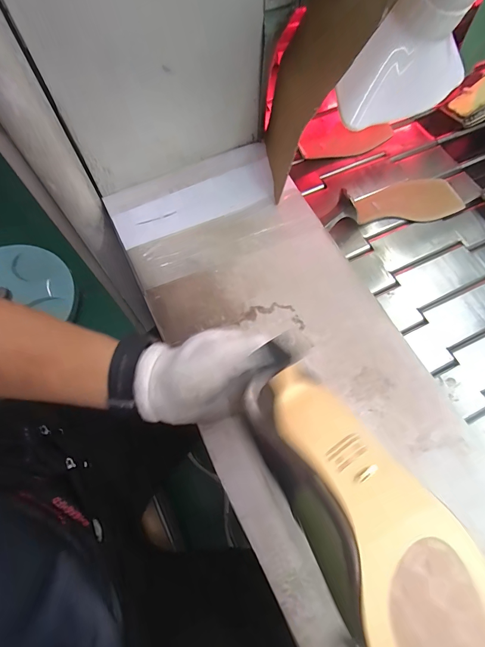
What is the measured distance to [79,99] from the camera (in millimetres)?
345

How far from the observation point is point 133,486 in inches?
19.20

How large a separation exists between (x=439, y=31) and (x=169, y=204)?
0.343 m

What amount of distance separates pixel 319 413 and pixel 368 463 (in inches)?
1.61

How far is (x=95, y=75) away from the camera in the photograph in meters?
0.334

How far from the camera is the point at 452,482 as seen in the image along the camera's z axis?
0.336 metres

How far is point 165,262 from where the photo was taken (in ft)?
1.384

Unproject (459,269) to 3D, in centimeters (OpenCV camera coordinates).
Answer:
(31.0, -7.7, 48.7)

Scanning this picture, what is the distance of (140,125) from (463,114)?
21.39 inches

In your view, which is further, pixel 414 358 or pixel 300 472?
pixel 414 358

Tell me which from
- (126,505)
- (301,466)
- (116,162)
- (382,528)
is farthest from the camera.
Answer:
(126,505)

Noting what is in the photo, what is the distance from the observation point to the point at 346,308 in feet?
1.326

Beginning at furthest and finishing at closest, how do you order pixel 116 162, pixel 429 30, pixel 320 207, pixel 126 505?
pixel 320 207
pixel 126 505
pixel 116 162
pixel 429 30

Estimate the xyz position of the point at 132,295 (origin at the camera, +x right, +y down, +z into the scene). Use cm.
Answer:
(-21.1, -5.4, 65.2)

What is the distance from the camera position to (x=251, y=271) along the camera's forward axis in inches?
16.31

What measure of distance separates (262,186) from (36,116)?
0.267 m

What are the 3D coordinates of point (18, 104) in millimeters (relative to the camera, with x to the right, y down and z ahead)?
(-201, -197, 305)

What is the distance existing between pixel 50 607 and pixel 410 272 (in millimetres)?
539

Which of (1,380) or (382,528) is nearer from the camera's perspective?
(382,528)

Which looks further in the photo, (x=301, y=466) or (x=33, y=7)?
(x=33, y=7)

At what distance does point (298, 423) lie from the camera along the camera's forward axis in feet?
0.730

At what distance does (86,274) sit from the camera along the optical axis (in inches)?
52.58

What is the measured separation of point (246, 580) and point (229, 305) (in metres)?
0.366
